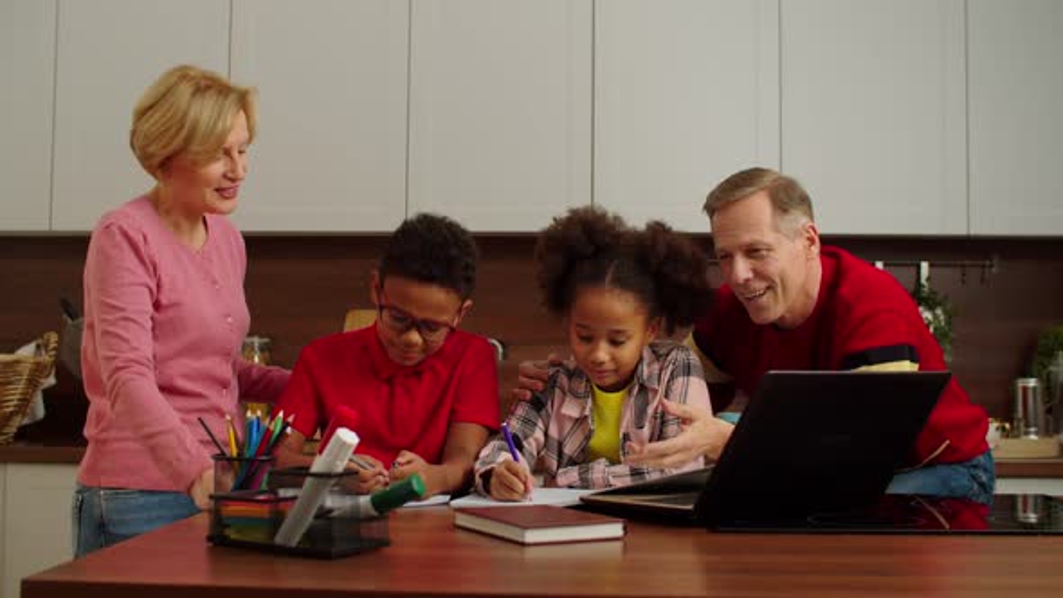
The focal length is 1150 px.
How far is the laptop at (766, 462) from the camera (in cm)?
120.3
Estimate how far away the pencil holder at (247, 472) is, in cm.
112.7
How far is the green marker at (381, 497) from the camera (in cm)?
103.3
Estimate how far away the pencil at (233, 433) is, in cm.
120.4
